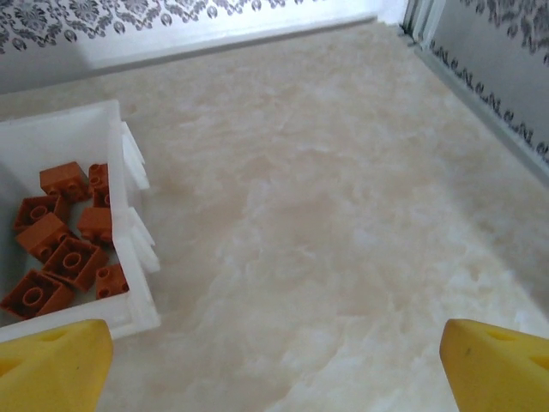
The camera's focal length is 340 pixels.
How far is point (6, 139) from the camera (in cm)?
26.8
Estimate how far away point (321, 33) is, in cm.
48.4
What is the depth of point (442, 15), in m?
0.485
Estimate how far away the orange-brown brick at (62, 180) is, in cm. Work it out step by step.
Physical size ≈ 3.2 cm
Edges: (59, 166), (68, 201)
Size in the image = √((68 - 59)² + (201 - 166)²) = 36 px
Depth = focal length · physical size / size in the image = 340 · 3.2 / 36 = 30.2 cm
